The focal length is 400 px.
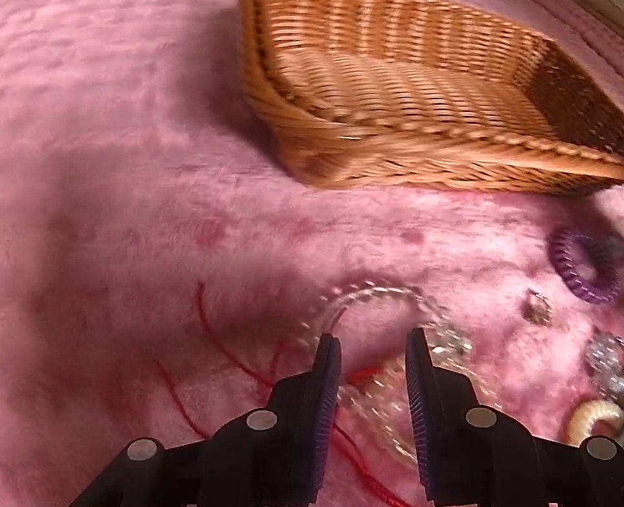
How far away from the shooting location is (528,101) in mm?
304

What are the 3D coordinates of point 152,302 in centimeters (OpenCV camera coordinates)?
(-6.2, 1.9, 14.2)

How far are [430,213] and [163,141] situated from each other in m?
0.145

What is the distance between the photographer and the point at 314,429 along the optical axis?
0.243 ft

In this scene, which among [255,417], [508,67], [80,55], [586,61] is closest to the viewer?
[255,417]

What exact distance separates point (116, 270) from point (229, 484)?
114 mm

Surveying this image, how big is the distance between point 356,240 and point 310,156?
4.4cm

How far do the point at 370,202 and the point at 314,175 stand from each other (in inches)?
1.35

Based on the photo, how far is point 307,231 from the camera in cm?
17.7

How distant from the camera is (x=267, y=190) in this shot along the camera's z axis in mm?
187

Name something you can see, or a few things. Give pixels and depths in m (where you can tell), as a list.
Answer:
- cream spiral tie (596,419)
- clear bead bracelet (377,310)
- purple tie (583,265)
- empty wicker basket (409,91): 0.248 m

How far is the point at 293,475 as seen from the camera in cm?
6.4

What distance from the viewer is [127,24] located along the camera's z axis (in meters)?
0.256

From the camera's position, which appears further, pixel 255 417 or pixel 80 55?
pixel 80 55

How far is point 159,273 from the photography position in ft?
0.492

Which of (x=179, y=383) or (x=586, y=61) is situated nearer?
(x=179, y=383)

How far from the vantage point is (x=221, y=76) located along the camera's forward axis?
0.232 metres

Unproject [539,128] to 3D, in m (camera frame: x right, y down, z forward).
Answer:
(0.184, -0.104, 0.276)
